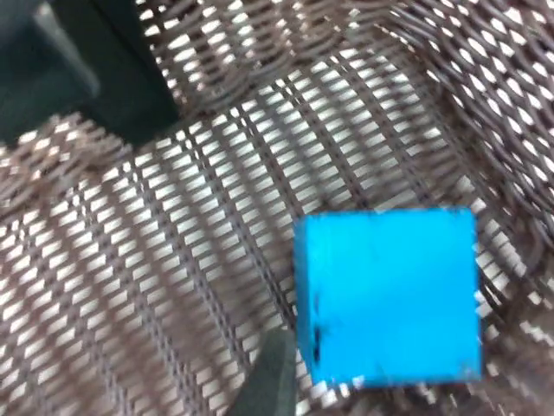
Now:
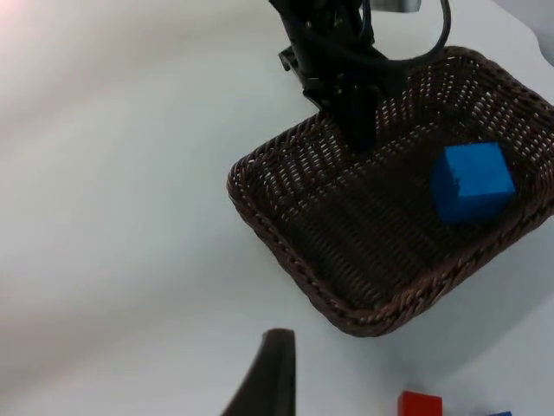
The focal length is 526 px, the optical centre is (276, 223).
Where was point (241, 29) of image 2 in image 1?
out of view
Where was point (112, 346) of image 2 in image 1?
out of view
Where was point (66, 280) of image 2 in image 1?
out of view
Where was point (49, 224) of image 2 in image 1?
out of view
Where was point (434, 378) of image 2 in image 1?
out of view
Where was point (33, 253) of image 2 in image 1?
out of view
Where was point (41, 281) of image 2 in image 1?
out of view
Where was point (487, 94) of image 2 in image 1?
out of view
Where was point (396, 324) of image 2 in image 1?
out of view
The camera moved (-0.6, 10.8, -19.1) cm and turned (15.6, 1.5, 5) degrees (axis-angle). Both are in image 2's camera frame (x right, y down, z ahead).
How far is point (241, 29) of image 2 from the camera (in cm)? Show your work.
Same point in image 1: out of view, so can't triangulate
Depth by eye ≈ 63.0 cm
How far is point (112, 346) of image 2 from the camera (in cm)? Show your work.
Same point in image 1: out of view, so can't triangulate
Depth by eye ≈ 43.9 cm
